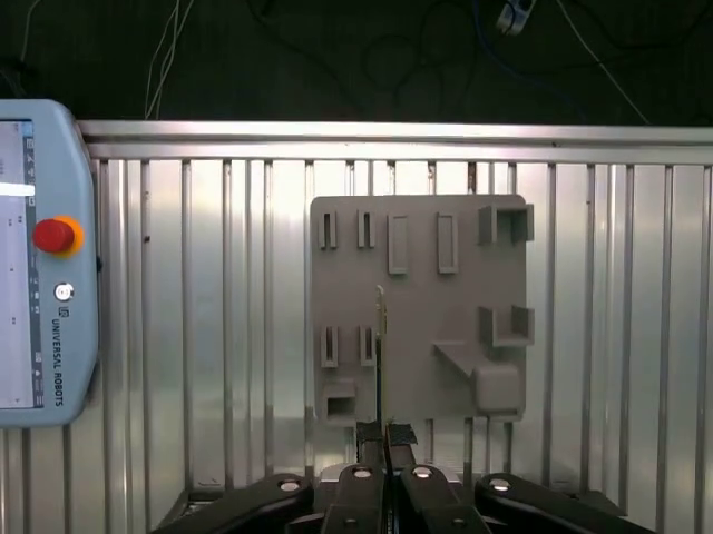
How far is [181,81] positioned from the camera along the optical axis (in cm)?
123.7

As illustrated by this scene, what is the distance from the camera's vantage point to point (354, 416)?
1.314 ft

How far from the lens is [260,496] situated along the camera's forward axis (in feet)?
0.338

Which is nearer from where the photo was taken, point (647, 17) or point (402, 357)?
point (402, 357)

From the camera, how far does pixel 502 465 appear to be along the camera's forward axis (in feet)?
1.446

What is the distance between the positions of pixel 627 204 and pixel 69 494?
0.627 metres

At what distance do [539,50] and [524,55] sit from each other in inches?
1.87

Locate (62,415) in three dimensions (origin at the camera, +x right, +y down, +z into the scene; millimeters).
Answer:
(-265, 129, 396)

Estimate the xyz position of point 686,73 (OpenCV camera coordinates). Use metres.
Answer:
(0.964, -0.581, 1.267)

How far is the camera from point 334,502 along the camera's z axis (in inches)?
4.04

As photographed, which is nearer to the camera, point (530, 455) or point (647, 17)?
point (530, 455)

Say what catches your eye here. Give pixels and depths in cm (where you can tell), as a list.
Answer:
- ram (382, 349)
- teach pendant (39, 267): 39.2 cm
- grey tray (446, 323): 42.8 cm
- ribbed metal table (222, 334): 43.1 cm

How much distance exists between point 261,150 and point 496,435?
0.366 meters

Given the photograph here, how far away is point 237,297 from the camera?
43.1cm

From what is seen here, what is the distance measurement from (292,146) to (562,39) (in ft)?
3.895

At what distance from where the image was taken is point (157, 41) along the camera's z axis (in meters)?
1.237

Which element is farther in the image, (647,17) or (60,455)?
(647,17)

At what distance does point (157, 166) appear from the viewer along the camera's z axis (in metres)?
0.425
